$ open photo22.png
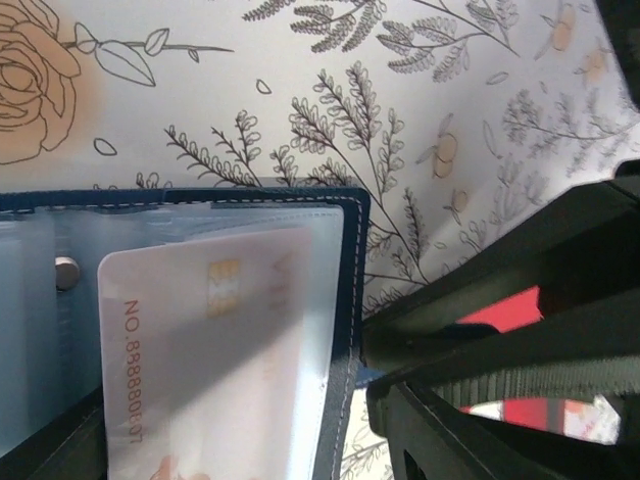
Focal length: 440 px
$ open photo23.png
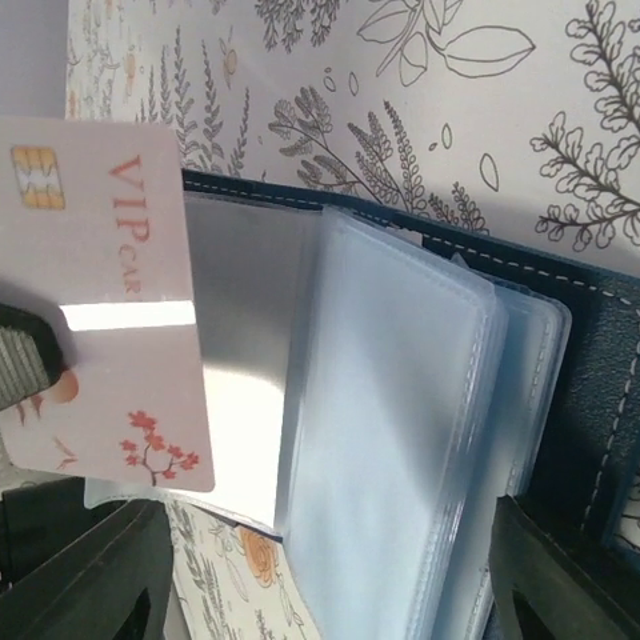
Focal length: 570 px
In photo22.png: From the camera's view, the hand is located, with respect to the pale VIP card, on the right.
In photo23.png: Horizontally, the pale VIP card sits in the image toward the left.
